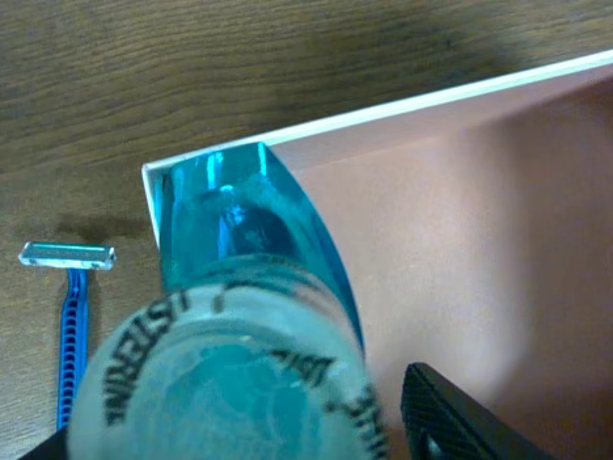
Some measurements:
Tell me how much farther the gripper must advance to line up with the blue razor. Use metres. Digits only.

0.104

My fingers vs the blue razor: how far apart, left to right, in metres? Digits only. Count right as positive.

-0.098

